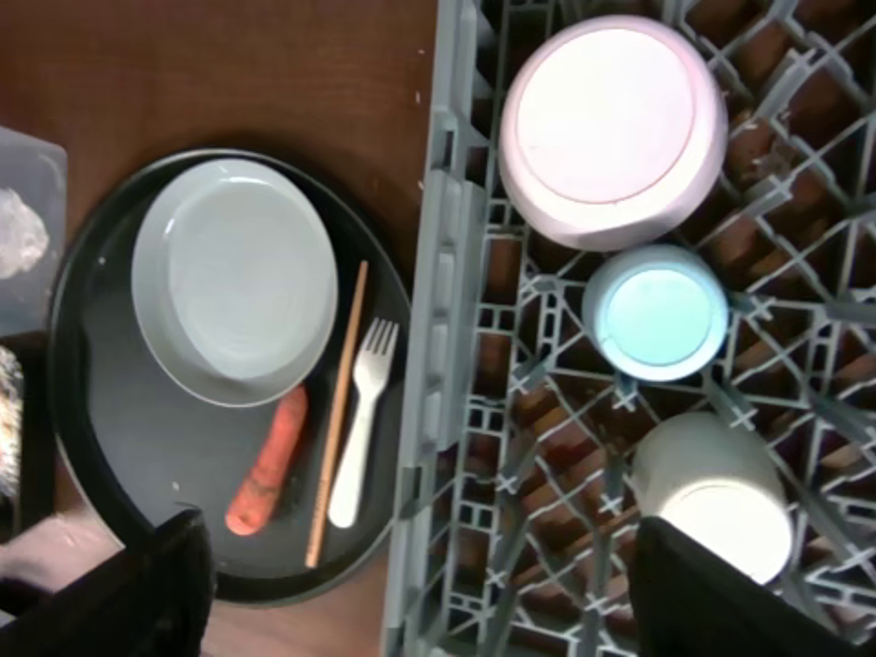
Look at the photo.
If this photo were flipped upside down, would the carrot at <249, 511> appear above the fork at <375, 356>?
yes
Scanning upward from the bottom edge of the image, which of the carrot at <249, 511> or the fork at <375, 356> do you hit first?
the carrot
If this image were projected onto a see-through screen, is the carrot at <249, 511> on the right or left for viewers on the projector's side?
left
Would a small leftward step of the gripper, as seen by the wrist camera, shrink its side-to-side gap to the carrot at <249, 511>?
yes
